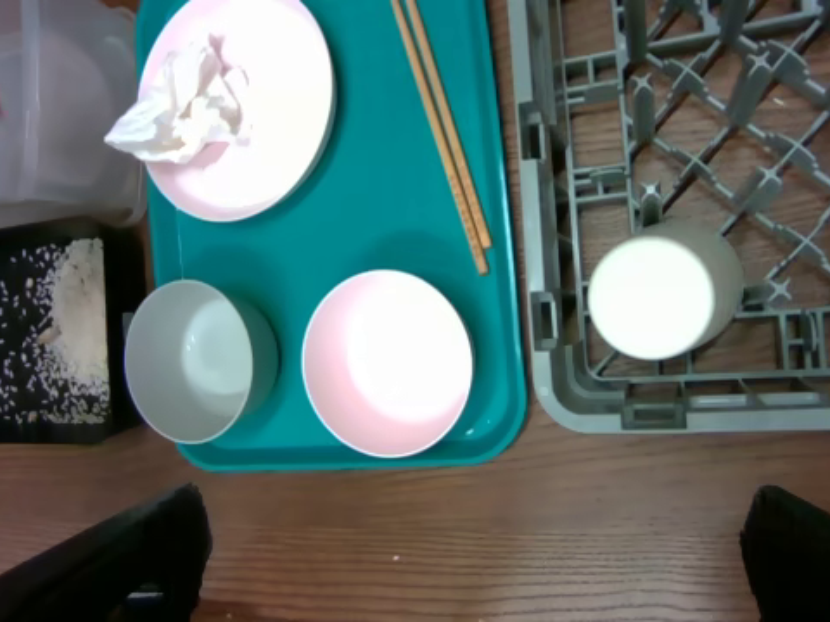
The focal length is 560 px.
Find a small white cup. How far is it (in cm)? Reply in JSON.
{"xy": [664, 292], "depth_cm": 24.5}
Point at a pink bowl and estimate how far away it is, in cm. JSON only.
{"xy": [388, 358], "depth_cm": 39.7}
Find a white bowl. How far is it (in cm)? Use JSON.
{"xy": [197, 358], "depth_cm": 46.1}
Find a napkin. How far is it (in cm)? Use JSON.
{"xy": [185, 95], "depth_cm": 45.4}
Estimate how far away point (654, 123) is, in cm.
34.3
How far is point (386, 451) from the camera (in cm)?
36.2
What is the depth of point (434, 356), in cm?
38.5
